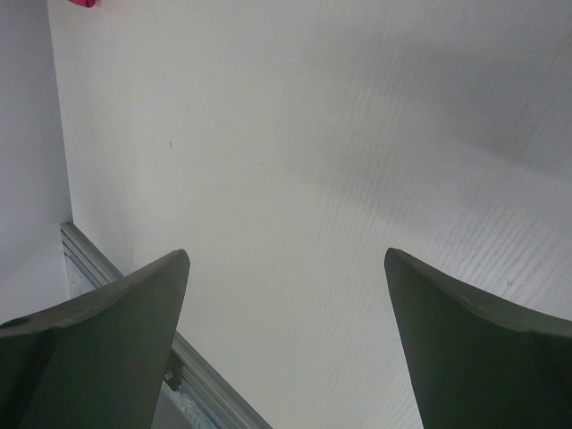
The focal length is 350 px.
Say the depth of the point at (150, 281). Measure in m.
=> ~0.109 m.
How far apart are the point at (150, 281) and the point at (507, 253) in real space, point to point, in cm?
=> ~19.9 cm.
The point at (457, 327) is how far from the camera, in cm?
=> ~8.6 cm.
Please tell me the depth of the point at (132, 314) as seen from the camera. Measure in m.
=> ~0.097 m.
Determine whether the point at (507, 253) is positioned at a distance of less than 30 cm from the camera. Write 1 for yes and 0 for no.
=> 1
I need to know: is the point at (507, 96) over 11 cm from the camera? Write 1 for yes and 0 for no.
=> 1
